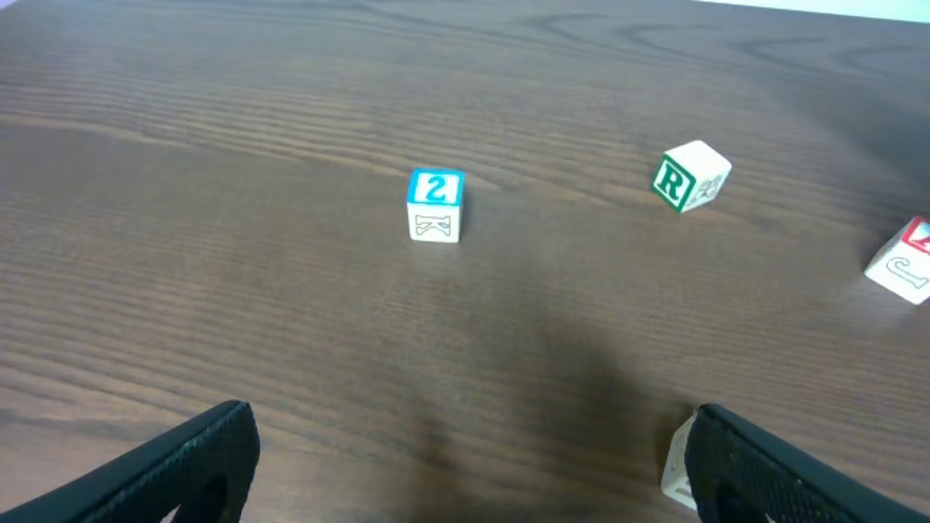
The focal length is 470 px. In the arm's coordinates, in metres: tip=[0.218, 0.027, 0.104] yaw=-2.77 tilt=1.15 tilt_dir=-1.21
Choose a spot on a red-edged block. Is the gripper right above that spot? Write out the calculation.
Red-edged block: at (904, 262)
Spot straight below the gripper: below the picture
Error right in the picture ~ 0.246 m
Error up in the picture ~ 0.134 m
Picture right, in the arm's axes = (cos(yaw), sin(yaw)) = (cos(-2.77), sin(-2.77)) = (-0.932, -0.363)
Picture up, in the arm's axes = (-sin(yaw), cos(yaw)) = (0.363, -0.932)
Move = error right * picture right + error up * picture up = 0.246 * (-0.932, -0.363) + 0.134 * (0.363, -0.932) = (-0.181, -0.214) m
Target = tip + move = (0.218, 0.027) + (-0.181, -0.214) = (0.037, -0.187) m
Length of the move = sqrt((-0.181)**2 + (-0.214)**2) = 0.280 m
Lined up (within 0.02 m)? 0.280 >= 0.02, so no
